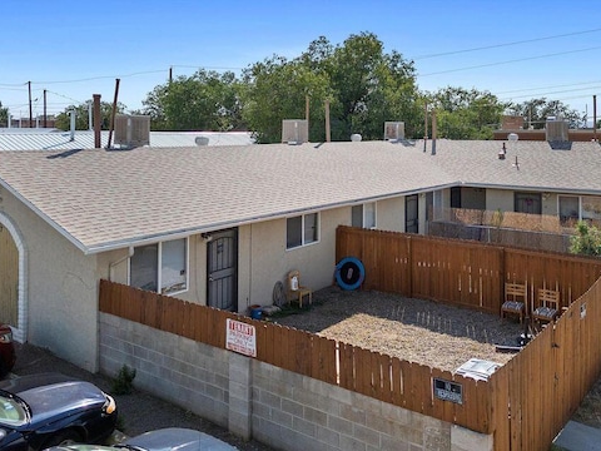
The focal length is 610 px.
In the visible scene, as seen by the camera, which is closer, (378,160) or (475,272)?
(475,272)

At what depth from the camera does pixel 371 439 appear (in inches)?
297

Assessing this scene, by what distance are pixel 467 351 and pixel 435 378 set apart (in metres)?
6.05

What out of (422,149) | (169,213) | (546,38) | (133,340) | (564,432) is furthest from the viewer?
(546,38)

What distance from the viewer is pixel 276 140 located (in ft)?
146

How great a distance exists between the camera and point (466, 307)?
620 inches

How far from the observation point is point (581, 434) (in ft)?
29.0

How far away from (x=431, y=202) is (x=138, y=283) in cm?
1499

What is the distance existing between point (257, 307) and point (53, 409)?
766 centimetres

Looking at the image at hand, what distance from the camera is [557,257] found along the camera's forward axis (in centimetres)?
1427

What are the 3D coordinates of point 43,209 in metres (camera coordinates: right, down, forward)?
(-4.59, -0.28, 10.95)

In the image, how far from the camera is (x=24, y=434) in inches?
276

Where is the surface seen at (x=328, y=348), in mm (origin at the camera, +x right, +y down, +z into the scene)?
(366, 1598, 7881)

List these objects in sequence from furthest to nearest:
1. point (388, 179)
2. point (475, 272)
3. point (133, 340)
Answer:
point (388, 179) > point (475, 272) > point (133, 340)

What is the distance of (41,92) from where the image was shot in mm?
79513

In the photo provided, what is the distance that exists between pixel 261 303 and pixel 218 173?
3.82 m

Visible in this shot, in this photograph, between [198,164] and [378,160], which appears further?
[378,160]

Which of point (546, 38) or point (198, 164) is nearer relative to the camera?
point (198, 164)

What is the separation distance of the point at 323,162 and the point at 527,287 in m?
9.20

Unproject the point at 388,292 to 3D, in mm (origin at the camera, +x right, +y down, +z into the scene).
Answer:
(2488, 1886, 17097)

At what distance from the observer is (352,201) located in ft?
56.3

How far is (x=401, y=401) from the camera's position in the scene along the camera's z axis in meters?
7.26

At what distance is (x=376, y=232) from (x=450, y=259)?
2306mm
